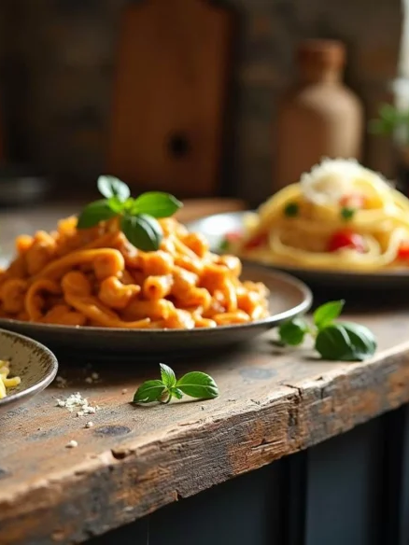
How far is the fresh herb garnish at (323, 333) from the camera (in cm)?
176.6
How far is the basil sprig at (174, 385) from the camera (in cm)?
149.5
